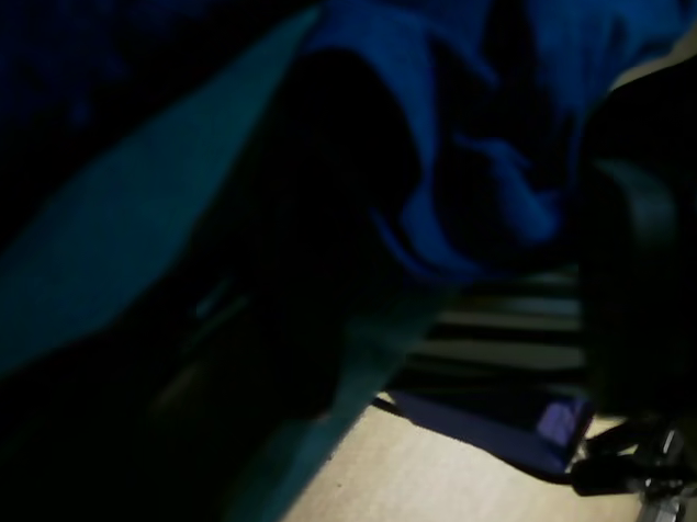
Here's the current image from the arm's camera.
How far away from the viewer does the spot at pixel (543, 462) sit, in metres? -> 0.294 metres
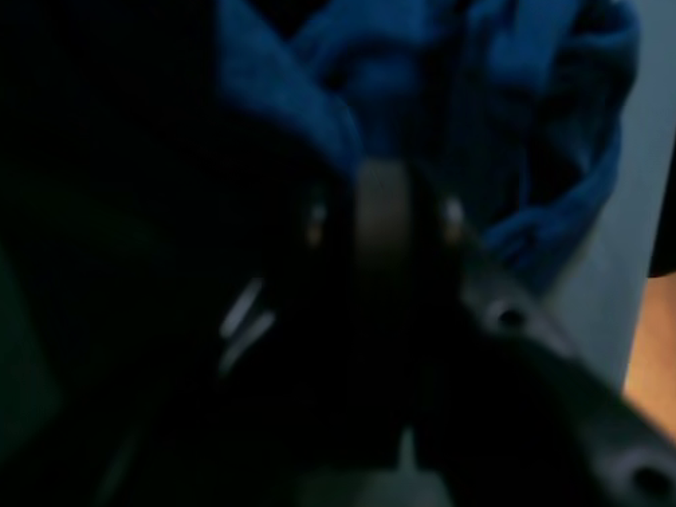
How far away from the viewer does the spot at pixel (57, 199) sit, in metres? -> 0.175 metres
